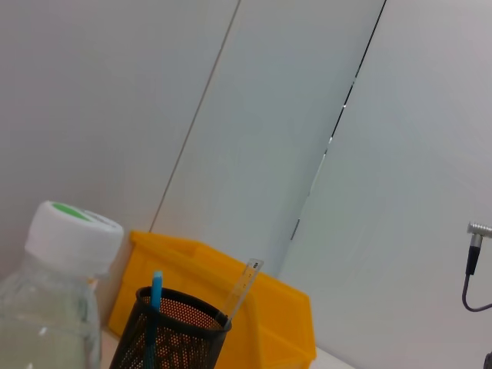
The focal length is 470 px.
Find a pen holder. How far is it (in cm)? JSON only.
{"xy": [183, 336], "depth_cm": 34.1}
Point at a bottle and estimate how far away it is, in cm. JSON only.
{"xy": [50, 330], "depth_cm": 16.0}
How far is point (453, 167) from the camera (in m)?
0.807
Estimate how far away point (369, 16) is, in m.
0.892
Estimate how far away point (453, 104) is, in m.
0.825
